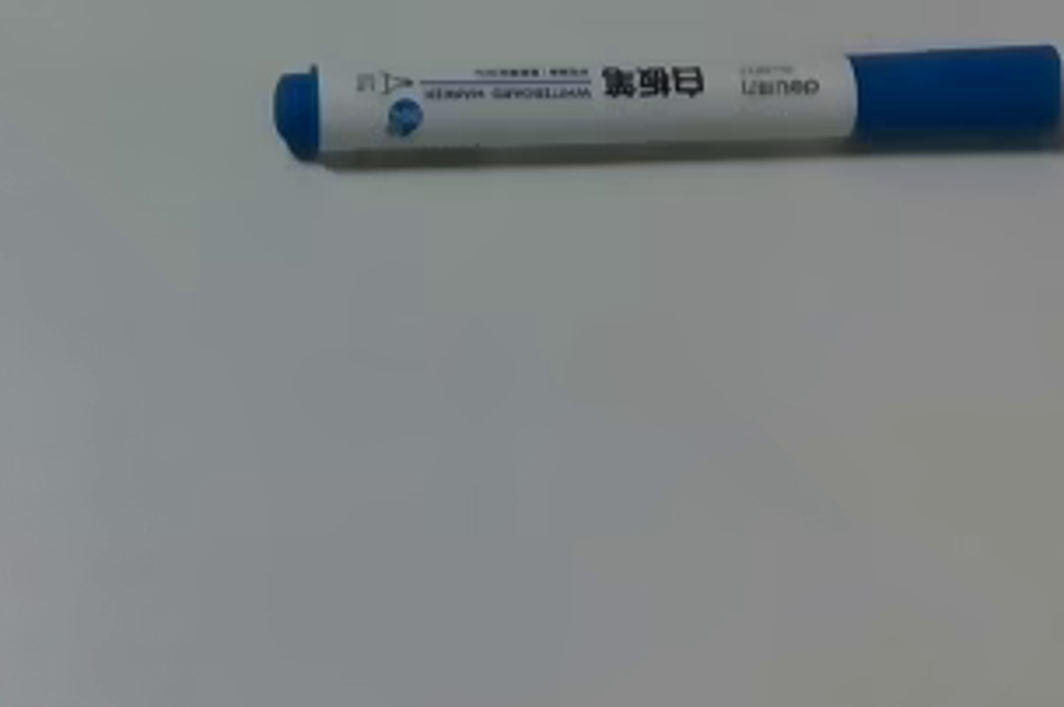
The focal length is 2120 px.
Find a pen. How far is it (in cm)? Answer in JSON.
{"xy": [358, 117], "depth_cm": 38.0}
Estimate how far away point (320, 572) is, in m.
0.347
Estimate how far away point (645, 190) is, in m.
0.387
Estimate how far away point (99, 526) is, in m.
0.352
